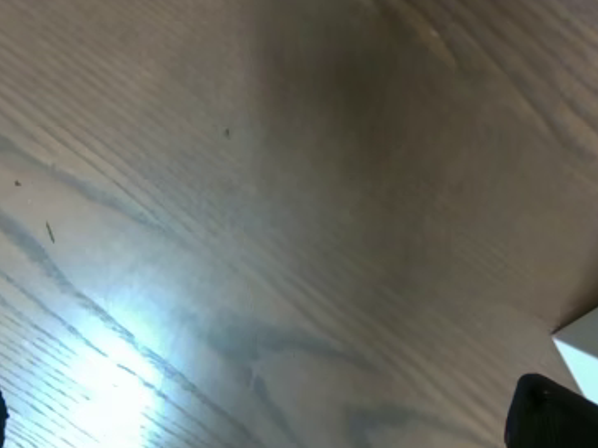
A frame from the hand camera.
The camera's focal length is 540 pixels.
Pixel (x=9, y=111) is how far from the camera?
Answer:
about 30 cm
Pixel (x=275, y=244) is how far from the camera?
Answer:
about 33 cm
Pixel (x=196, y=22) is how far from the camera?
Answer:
about 31 cm
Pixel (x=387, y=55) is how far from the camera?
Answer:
about 33 cm
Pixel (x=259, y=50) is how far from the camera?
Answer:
about 32 cm
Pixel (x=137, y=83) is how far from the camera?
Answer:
about 31 cm
